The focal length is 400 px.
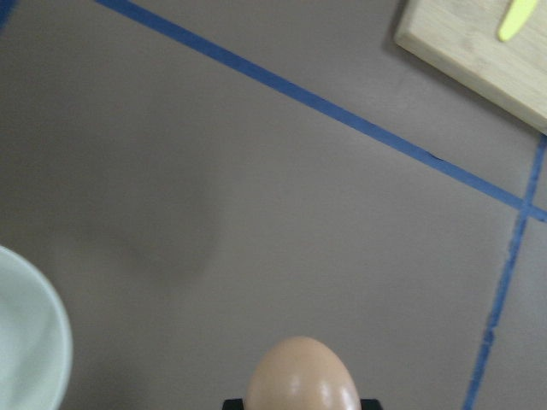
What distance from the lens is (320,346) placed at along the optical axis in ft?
0.528

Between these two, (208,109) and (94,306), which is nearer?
(94,306)

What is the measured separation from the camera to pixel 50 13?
0.784 feet

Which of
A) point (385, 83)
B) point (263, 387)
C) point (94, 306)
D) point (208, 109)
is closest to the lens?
point (263, 387)

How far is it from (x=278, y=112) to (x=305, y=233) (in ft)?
0.282

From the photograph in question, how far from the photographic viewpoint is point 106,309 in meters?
0.238

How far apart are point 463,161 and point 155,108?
0.234m

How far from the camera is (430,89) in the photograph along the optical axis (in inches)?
12.15

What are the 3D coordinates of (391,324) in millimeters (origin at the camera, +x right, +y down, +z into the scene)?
(86, 85, 290)

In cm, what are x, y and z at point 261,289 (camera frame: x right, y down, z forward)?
(-0.8, 5.5, 26.5)

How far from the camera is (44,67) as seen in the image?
237 mm

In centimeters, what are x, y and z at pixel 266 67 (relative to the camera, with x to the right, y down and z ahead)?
(-0.5, -9.6, 27.3)

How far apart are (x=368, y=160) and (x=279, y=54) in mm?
99

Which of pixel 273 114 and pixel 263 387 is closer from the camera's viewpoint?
pixel 263 387

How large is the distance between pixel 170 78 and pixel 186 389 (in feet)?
0.649

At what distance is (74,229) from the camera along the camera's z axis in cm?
23.7

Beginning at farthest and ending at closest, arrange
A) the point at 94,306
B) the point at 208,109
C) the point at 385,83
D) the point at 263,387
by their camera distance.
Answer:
the point at 385,83 > the point at 208,109 > the point at 94,306 > the point at 263,387

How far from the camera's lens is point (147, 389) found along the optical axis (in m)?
0.242

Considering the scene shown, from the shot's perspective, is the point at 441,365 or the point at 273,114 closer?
the point at 273,114

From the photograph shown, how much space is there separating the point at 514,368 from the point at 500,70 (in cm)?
23.9

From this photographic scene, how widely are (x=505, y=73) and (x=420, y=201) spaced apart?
12.4 centimetres

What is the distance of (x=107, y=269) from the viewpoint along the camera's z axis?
0.789ft

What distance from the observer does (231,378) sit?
25.6cm
